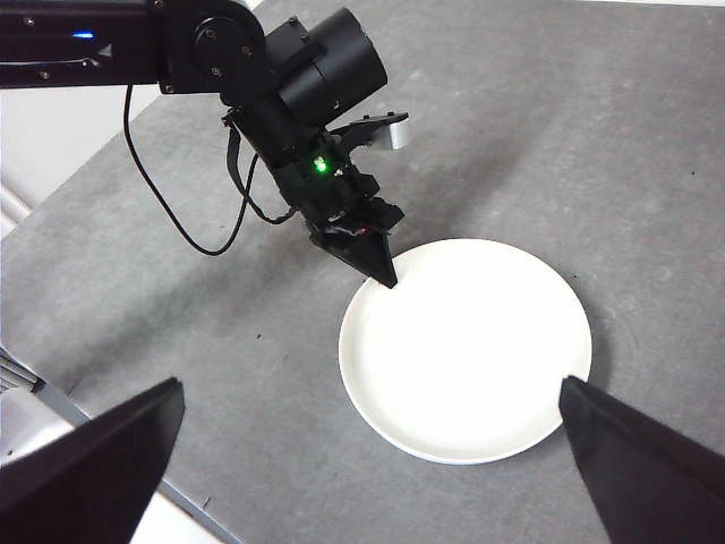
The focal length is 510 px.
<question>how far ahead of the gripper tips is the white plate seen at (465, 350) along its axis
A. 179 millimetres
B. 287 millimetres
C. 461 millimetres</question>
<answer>B</answer>
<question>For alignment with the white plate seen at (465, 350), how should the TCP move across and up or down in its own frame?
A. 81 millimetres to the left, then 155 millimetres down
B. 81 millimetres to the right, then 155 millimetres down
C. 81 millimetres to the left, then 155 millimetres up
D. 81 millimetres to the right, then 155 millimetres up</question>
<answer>B</answer>
